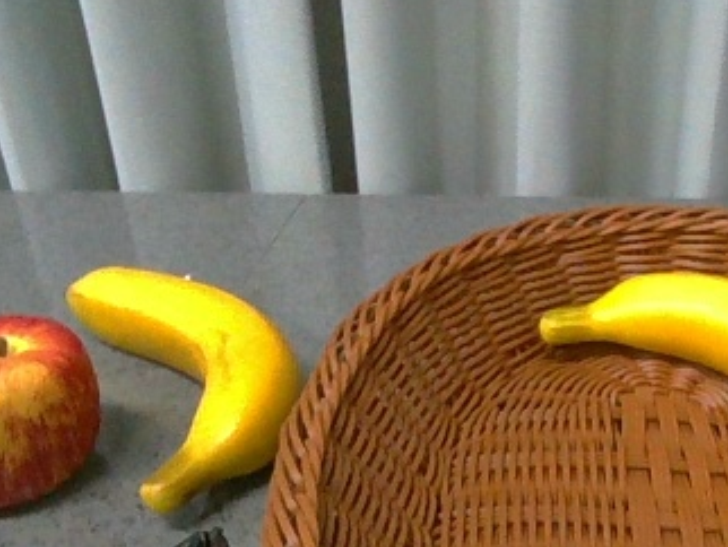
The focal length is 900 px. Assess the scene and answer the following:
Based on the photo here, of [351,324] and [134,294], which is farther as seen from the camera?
[134,294]

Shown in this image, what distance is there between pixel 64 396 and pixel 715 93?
1.503ft

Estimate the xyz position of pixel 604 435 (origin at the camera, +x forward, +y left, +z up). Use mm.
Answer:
(351, -97, -65)

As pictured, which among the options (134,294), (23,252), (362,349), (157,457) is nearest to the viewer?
(362,349)

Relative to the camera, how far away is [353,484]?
290 millimetres

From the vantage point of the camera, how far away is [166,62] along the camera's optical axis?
0.67 metres

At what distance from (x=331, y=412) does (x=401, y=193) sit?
15.36 inches

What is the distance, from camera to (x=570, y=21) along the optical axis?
23.19 inches

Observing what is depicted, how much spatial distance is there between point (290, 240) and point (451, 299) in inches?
8.51

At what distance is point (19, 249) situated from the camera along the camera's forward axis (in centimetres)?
60.1

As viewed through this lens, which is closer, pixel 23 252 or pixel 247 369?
pixel 247 369

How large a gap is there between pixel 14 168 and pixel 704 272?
50.6cm

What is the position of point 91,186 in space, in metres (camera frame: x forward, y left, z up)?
(0.725, 0.203, 0.064)

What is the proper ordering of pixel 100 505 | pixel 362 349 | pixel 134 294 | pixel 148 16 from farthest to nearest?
1. pixel 148 16
2. pixel 134 294
3. pixel 100 505
4. pixel 362 349

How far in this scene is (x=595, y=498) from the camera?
0.32m

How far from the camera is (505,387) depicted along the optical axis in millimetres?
386

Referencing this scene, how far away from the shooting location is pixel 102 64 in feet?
2.15

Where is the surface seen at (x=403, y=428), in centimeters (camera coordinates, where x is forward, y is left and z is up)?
(33.7, -1.5, -5.8)

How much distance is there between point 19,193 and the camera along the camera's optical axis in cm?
69.0

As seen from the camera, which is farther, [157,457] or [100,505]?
[157,457]

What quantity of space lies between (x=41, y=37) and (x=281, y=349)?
0.38m

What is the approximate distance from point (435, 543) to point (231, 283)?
0.862 feet

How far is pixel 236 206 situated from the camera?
2.104ft
